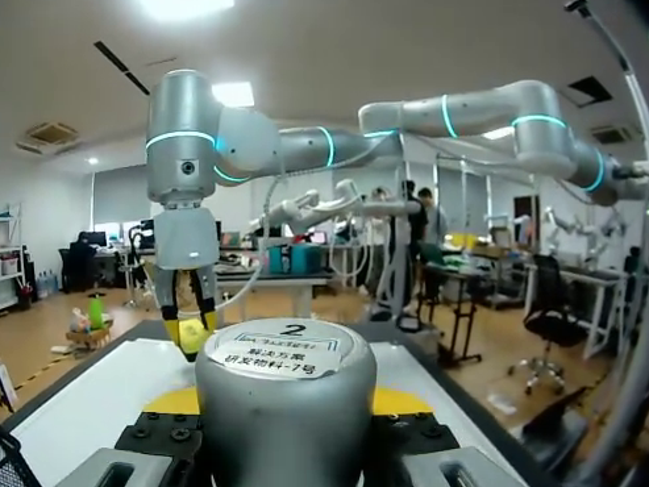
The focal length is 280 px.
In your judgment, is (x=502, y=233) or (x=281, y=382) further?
(x=502, y=233)

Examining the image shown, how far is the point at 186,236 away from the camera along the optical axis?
322 mm

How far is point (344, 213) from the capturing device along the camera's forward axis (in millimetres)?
1555

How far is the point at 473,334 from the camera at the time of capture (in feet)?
8.283

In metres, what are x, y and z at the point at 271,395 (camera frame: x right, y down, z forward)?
(-0.011, 0.035, 0.056)

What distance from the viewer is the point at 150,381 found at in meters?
0.337

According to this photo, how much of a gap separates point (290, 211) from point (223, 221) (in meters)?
3.674

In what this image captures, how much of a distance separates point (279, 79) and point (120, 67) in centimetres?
167.0

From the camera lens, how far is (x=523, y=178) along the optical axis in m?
4.412

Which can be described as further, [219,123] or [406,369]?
[406,369]

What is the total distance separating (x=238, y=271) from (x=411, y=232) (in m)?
1.484

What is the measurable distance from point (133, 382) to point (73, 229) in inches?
227.10

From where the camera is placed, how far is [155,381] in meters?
0.341

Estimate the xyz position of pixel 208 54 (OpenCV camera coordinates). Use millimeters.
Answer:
(-983, -1775, 1966)

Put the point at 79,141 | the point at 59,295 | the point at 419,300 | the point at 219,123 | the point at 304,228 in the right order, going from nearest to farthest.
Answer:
the point at 219,123 → the point at 304,228 → the point at 419,300 → the point at 79,141 → the point at 59,295

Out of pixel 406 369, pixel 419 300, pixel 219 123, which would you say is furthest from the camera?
pixel 419 300

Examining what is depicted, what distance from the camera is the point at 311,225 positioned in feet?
5.351

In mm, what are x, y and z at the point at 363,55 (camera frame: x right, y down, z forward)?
(423, -1786, 2200)

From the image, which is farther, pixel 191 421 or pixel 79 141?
pixel 79 141

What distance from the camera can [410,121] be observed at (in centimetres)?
57.9

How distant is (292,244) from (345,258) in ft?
10.315

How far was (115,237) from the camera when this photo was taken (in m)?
4.309

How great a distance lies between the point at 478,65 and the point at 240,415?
309.2cm
